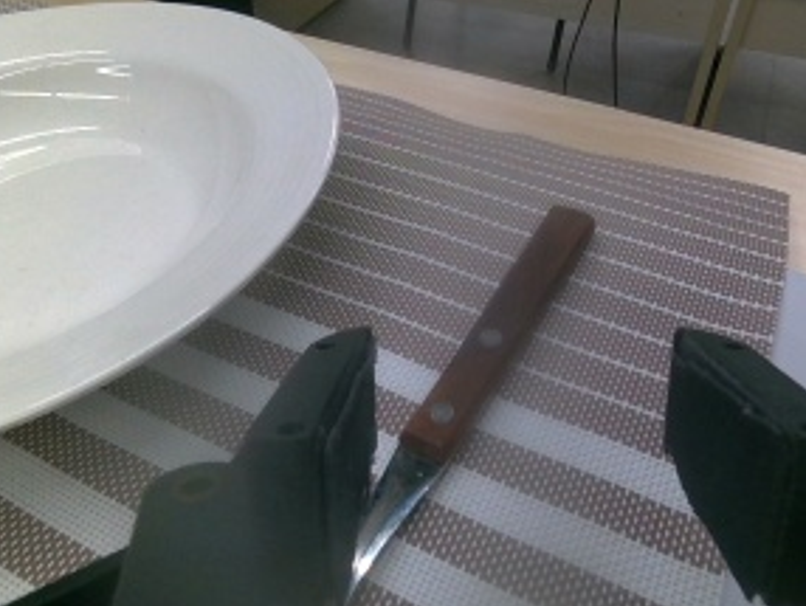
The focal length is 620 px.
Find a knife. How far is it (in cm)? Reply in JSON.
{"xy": [435, 427], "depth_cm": 14.8}
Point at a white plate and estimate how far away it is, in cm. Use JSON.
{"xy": [105, 133], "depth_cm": 22.8}
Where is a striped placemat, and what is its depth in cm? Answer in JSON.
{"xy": [548, 570], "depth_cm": 13.3}
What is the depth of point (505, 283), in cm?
17.7
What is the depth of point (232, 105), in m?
0.209
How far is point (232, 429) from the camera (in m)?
0.157
